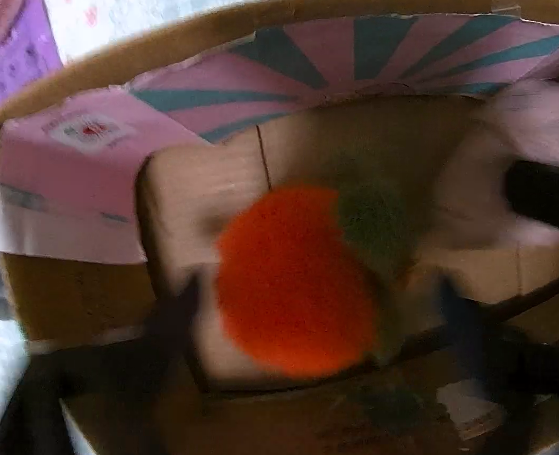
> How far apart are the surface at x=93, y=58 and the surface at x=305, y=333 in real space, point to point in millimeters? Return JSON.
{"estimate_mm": 119}
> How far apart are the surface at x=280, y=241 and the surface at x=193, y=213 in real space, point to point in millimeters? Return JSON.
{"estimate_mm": 70}
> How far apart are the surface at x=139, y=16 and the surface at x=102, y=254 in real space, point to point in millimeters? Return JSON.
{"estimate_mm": 147}
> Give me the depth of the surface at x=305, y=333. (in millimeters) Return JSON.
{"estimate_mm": 116}
